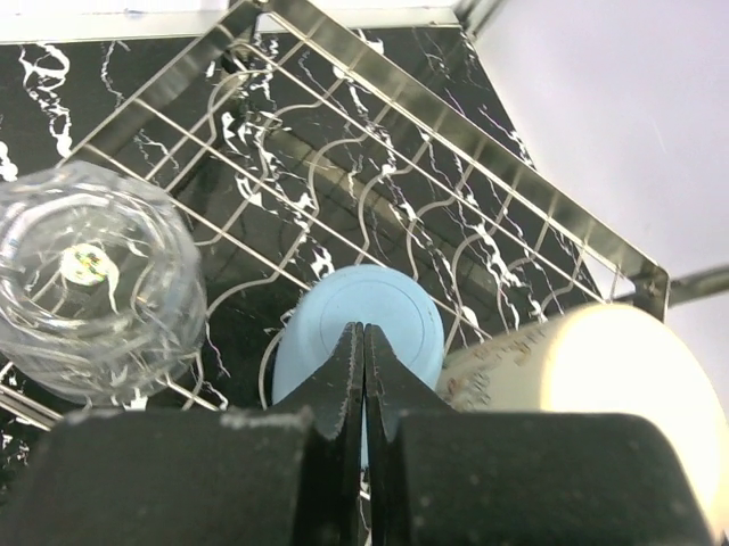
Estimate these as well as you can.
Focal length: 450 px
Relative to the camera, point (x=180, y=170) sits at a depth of 30.3 cm.
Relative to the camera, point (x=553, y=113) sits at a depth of 46.5 cm.
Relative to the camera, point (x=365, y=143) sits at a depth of 36.9 cm.
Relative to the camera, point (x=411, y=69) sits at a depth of 42.0 cm.
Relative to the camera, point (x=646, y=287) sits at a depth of 35.3 cm.
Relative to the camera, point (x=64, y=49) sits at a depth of 29.9 cm.
